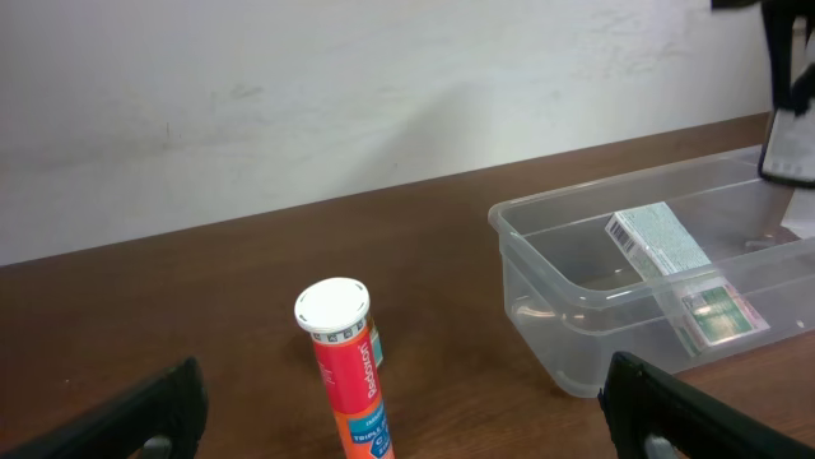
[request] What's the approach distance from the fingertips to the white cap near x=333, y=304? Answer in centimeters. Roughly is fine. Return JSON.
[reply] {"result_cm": 8}
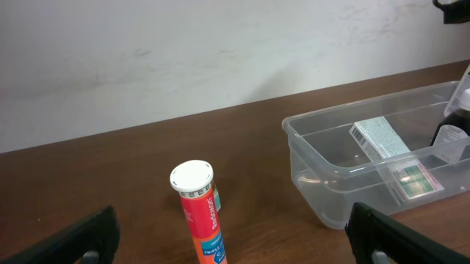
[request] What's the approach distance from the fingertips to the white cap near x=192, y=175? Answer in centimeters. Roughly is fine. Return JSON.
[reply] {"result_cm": 8}
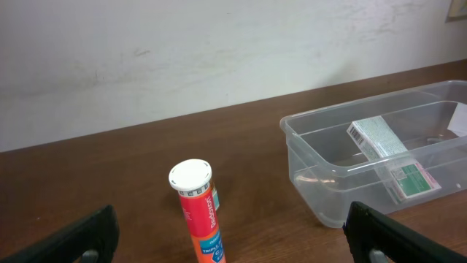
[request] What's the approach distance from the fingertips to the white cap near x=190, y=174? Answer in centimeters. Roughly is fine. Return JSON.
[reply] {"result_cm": 8}
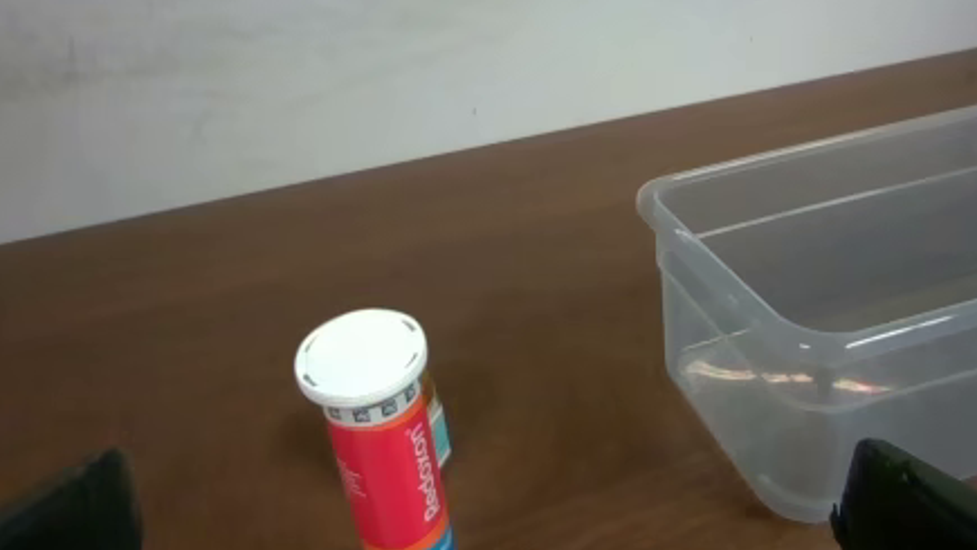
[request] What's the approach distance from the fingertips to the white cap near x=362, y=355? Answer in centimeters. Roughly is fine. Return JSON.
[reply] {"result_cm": 8}
